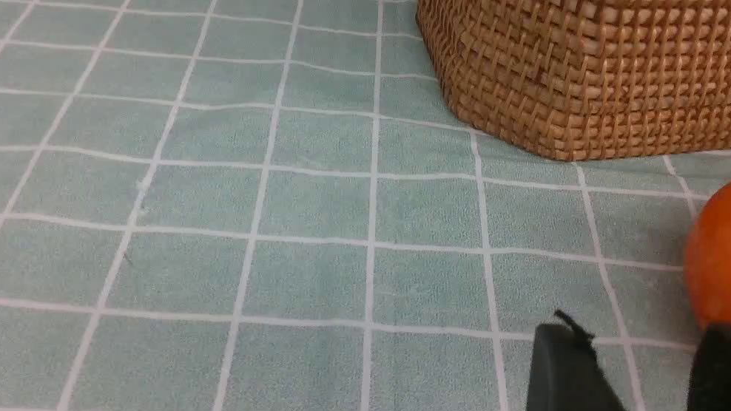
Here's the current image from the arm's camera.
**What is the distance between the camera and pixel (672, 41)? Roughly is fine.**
approximately 28 cm

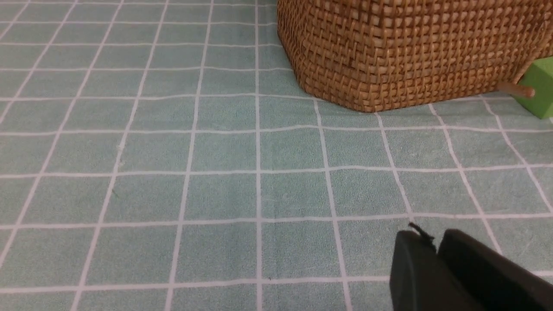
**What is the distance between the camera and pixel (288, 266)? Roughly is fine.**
approximately 22 cm

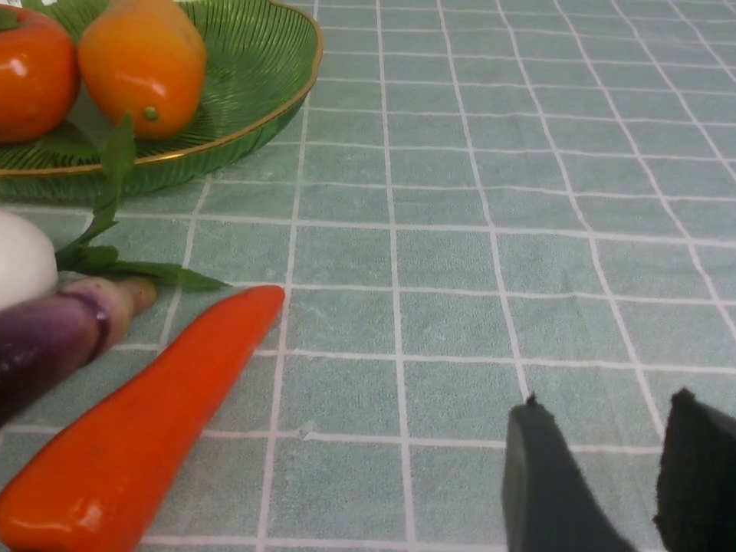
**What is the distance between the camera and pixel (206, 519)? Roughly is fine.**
approximately 22 cm

